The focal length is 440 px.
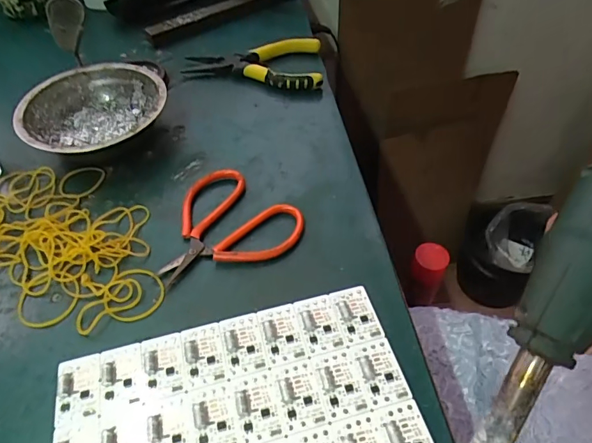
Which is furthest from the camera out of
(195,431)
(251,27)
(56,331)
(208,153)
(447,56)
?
(447,56)

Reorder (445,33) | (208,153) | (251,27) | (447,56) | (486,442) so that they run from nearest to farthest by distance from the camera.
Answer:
1. (486,442)
2. (208,153)
3. (251,27)
4. (445,33)
5. (447,56)

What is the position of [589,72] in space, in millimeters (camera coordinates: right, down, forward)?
(584, -298, 882)

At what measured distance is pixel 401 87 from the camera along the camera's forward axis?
76.5 centimetres

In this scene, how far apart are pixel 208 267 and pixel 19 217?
167 mm

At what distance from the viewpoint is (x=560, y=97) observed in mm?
922

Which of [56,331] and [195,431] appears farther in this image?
[56,331]

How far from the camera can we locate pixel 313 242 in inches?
13.10

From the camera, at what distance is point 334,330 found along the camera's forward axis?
0.285 metres

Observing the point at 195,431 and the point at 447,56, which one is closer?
the point at 195,431

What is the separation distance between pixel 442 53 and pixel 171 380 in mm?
913

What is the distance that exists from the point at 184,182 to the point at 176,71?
165mm

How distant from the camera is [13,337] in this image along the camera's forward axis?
0.284 meters

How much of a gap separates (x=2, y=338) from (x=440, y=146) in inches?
31.62

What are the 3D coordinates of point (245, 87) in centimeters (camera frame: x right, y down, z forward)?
(-5.3, -14.1, 45.9)

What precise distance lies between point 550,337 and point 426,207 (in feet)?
2.763

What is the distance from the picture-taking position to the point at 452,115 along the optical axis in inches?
33.80

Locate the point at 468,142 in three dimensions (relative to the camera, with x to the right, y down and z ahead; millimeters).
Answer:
(351, -161, 899)

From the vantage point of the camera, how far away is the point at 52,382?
0.871ft

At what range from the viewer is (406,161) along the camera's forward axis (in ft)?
2.932

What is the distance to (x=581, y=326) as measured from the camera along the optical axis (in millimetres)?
178

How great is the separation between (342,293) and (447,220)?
797mm

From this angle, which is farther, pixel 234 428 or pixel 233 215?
pixel 233 215
